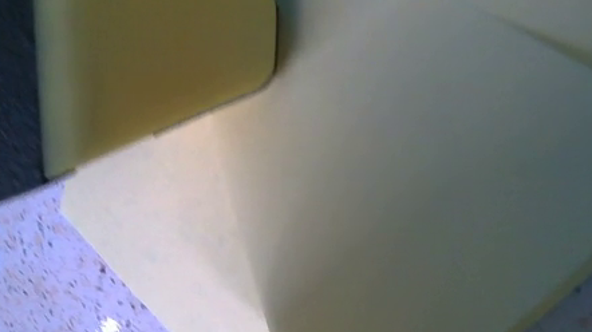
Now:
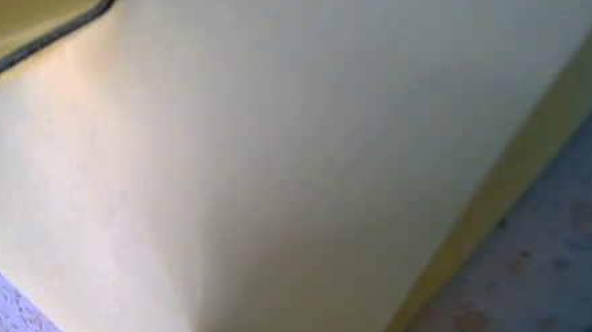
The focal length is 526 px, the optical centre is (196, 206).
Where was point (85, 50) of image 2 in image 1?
[226, 113]
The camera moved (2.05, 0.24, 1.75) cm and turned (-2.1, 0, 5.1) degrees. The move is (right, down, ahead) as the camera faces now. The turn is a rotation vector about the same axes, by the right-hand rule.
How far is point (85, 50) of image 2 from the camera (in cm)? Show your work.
Same point in image 1: (226, 113)
Lens distortion: small
Corrected for the turn = (226, 113) rotated by (2.1, 0, -5.1) degrees = (217, 91)
Shift in x = 217 − 85 = 132 px
Pixels from centre = 217 − 196 = 21 px
Depth = (focal length × move right − pixels from centre × move ahead) ÷ shift = (526 × 2.05 − 21 × 1.75) ÷ 132 = (1078.3 − 36.75) ÷ 132 = 1041.55 ÷ 132 = 7.9 cm
